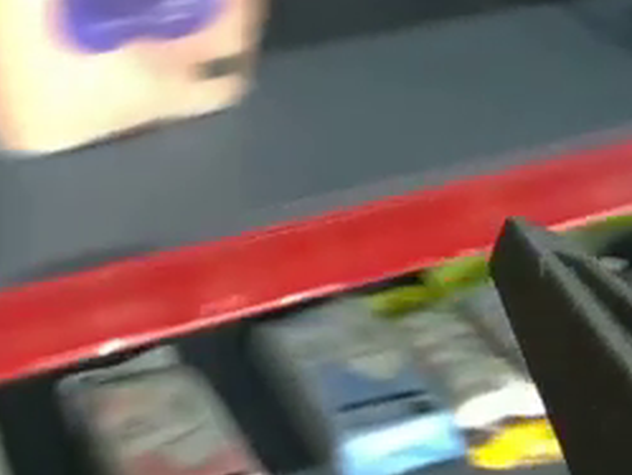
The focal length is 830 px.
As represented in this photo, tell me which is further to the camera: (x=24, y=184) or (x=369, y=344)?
(x=369, y=344)

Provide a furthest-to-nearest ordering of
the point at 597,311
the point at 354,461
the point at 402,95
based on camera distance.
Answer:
the point at 354,461 > the point at 402,95 > the point at 597,311

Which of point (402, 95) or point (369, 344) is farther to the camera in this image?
point (369, 344)

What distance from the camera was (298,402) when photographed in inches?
31.83

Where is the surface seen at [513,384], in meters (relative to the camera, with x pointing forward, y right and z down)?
(0.833, 0.177, 0.138)

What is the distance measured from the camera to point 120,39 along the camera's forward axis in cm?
39.2

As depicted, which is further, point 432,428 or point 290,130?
point 432,428

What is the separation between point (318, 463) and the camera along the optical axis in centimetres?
78.0

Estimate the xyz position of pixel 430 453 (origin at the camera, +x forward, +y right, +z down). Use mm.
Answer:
(792, 99, 197)

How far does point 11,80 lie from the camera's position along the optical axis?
381 millimetres

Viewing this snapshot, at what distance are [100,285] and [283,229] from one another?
3.51 inches

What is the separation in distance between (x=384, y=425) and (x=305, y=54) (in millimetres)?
388

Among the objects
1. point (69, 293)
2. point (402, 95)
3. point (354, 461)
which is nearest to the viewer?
point (69, 293)

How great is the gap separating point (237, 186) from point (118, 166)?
2.42 inches

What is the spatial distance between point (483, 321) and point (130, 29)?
2.058ft

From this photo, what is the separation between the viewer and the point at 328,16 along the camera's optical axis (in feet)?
1.831

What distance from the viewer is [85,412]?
74.3 cm

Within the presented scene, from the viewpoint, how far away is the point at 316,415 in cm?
78.3

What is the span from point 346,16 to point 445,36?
0.062 meters

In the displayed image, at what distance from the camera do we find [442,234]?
1.434ft

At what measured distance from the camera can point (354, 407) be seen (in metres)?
0.784

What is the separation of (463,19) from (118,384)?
44.1 cm

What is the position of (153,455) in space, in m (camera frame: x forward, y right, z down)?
(0.703, -0.139, 0.189)
